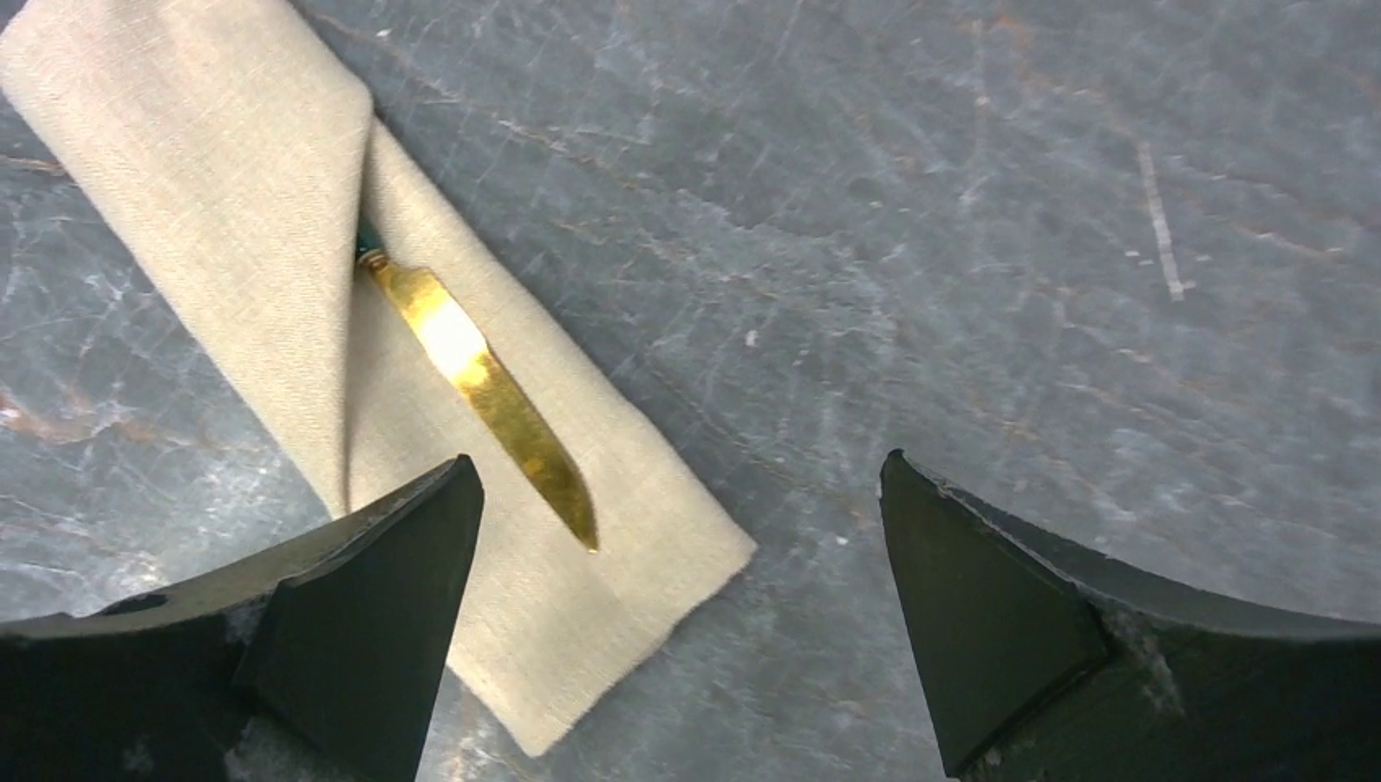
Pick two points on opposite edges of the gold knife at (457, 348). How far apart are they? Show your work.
True span: about 12.0 cm
Edges: (359, 223), (595, 524)
Span in pixels = sqrt((595 - 359)^2 + (524 - 223)^2) = 382 px
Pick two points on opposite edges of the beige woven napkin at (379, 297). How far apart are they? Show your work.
True span: about 8.3 cm
Edges: (251, 406), (465, 225)
Span in pixels = sqrt((465 - 251)^2 + (406 - 225)^2) = 280 px
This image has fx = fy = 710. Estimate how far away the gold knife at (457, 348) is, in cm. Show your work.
Distance from the camera = focal length * true span / span in pixels = 710 * 12.0 / 382 = 22.3 cm
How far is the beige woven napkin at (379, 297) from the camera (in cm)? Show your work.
Distance from the camera = focal length * true span / span in pixels = 710 * 8.3 / 280 = 21.0 cm
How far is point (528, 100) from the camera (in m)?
0.254
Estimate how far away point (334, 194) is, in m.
0.210
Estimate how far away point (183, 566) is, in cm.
21.5
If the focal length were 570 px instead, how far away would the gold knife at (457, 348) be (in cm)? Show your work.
Distance from the camera = focal length * true span / span in pixels = 570 * 12.0 / 382 = 17.9 cm
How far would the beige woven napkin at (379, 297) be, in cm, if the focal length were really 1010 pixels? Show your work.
Distance from the camera = focal length * true span / span in pixels = 1010 * 8.3 / 280 = 29.9 cm
